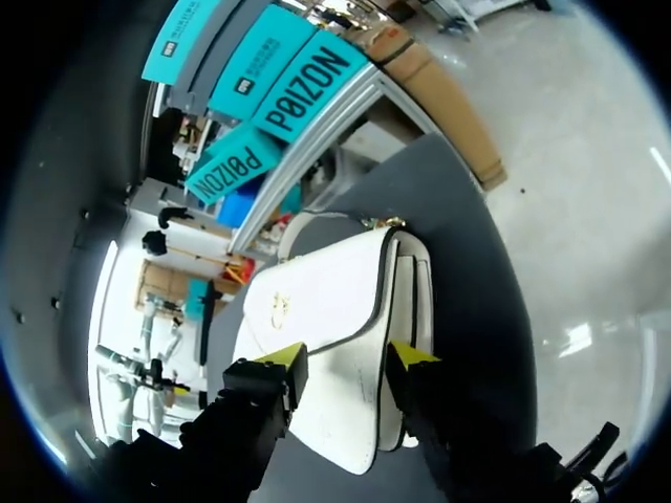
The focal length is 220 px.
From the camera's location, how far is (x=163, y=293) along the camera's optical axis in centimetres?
250.3

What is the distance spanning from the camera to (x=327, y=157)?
1.16m

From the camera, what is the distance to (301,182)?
1380 mm

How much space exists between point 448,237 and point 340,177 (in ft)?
3.17

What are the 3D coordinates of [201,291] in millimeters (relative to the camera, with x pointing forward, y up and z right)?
(1500, -250, -1173)

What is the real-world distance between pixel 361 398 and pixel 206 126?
2824 millimetres

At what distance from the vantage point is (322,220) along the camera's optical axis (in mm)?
256

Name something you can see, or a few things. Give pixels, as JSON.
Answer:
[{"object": "bag", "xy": [326, 299]}]

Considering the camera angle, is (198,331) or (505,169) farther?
(198,331)

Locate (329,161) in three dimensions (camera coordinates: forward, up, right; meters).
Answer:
(1.117, 0.535, -0.097)

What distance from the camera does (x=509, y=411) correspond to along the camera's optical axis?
70mm

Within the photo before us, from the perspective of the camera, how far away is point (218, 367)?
591 millimetres

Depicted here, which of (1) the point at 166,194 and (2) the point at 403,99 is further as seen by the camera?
(1) the point at 166,194

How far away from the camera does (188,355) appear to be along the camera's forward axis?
2.13 metres

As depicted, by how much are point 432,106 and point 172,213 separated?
145.39 inches

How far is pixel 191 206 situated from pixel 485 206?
13.446ft

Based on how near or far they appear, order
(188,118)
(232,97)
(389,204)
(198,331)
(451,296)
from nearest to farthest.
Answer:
(451,296) < (389,204) < (232,97) < (198,331) < (188,118)

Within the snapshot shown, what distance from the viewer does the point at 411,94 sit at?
449 millimetres
